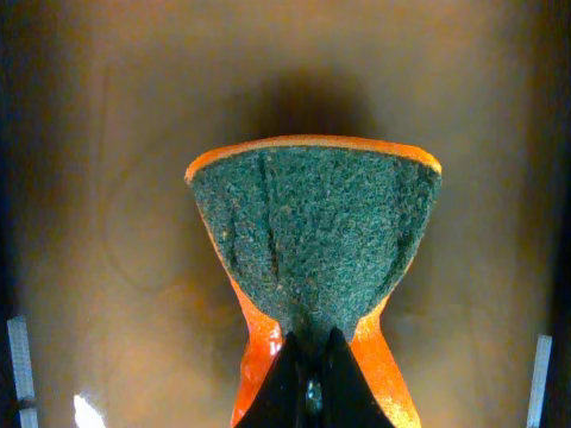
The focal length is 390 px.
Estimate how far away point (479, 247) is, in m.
0.125
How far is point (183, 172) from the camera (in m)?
0.116
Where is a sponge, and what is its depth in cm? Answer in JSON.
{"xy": [315, 201], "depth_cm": 8.7}
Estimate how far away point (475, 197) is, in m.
0.122
